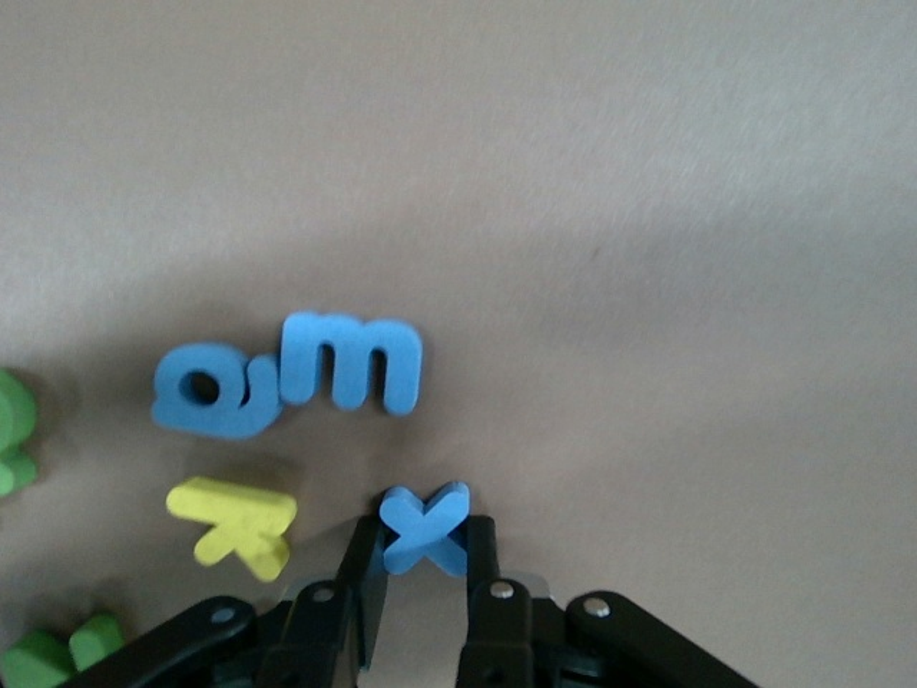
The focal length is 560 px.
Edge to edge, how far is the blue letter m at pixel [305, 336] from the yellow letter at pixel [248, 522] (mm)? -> 27
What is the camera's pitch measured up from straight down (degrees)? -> 6
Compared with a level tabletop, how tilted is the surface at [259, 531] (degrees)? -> 9
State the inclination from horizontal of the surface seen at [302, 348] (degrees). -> 3
